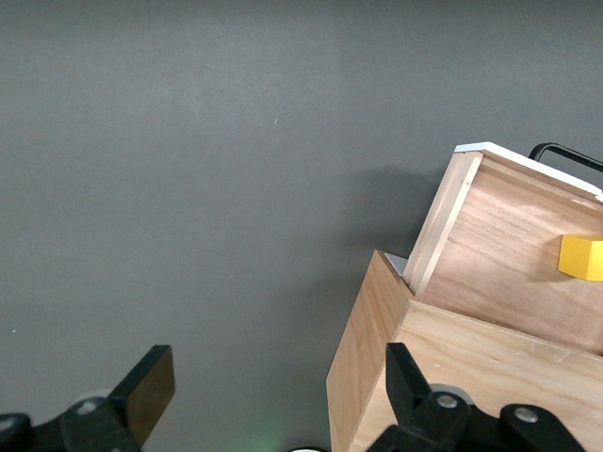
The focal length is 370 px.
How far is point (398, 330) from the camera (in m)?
0.400
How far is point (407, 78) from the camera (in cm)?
53.7
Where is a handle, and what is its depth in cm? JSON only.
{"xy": [556, 148], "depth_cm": 42.8}
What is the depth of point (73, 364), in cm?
65.3
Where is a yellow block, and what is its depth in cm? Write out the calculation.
Pixel: (580, 256)
Opposite edges: (580, 278), (581, 236)
Span in the image = √((581 - 580)² + (278 - 236)²) = 42 px
Actual span ≈ 5.1 cm
Distance = focal length · actual span / span in the image = 370 · 5.1 / 42 = 44.9 cm
